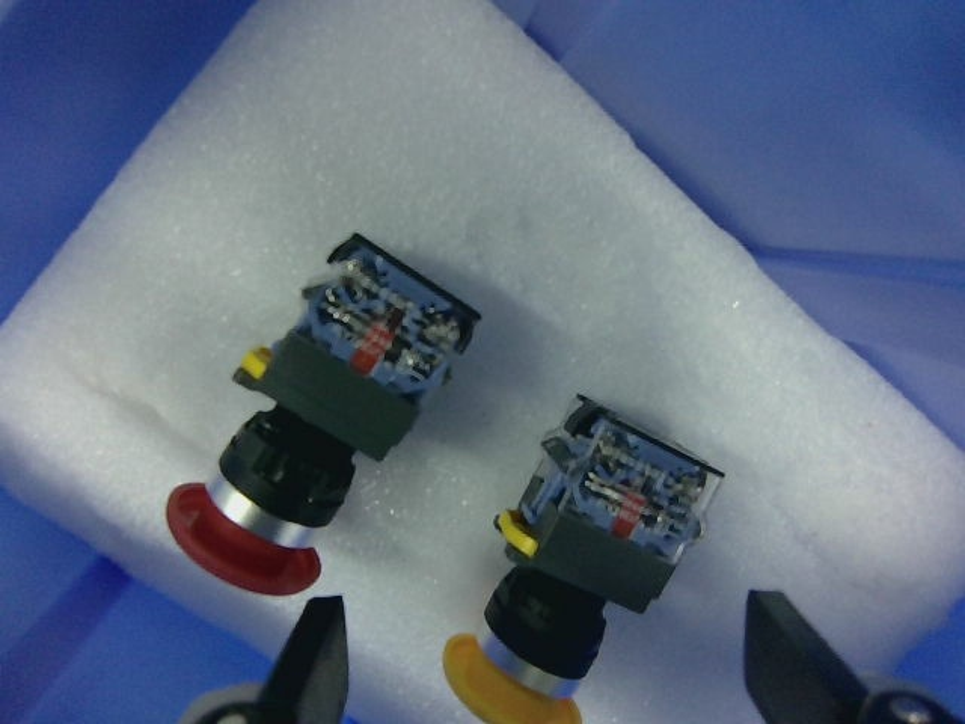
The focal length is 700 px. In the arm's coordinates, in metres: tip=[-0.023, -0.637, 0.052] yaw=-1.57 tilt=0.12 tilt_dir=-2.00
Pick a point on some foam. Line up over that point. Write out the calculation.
Foam: pixel (413, 127)
Spot straight below the gripper: (532, 590)
Offset right in the image ≈ -0.025 m
Offset up in the image ≈ 0.113 m
Image right, in the arm's axes = (cos(yaw), sin(yaw)) = (cos(-1.57), sin(-1.57)) = (0.001, -1.000)
Image up, in the arm's axes = (-sin(yaw), cos(yaw)) = (1.000, 0.001)
Move = offset right × image right + offset up × image up = -0.025 × (0.001, -1.000) + 0.113 × (1.000, 0.001) = (0.113, 0.025) m
Target = tip + move = (-0.023, -0.637) + (0.113, 0.025) = (0.090, -0.612) m
Length of the move = √(0.113² + 0.025²) = 0.116 m
Lined up already (within 0.02 m)? 0.116 ≥ 0.02, so no
